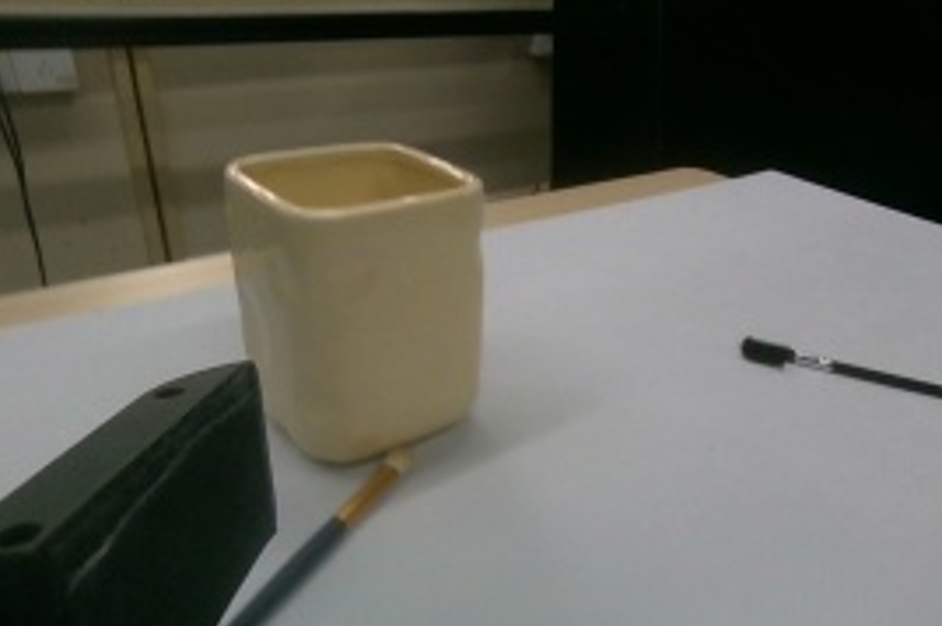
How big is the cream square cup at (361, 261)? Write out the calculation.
Real span ≈ 13.4 cm
Edge pixels: (349, 146), (383, 452)
Span in pixels = √((383 - 349)² + (452 - 146)²) = 308 px
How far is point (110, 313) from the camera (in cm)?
41.2
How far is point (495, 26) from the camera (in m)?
1.345
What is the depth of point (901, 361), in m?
0.423
